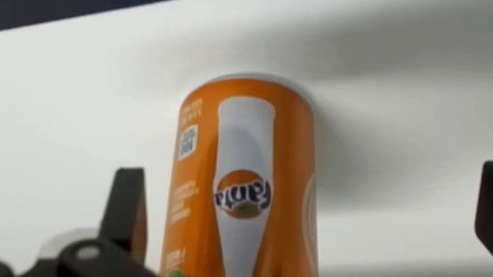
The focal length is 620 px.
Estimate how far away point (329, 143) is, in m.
0.274
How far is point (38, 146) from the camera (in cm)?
29.6
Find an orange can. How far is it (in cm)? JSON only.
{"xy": [240, 236], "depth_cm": 20.5}
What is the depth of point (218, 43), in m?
0.229
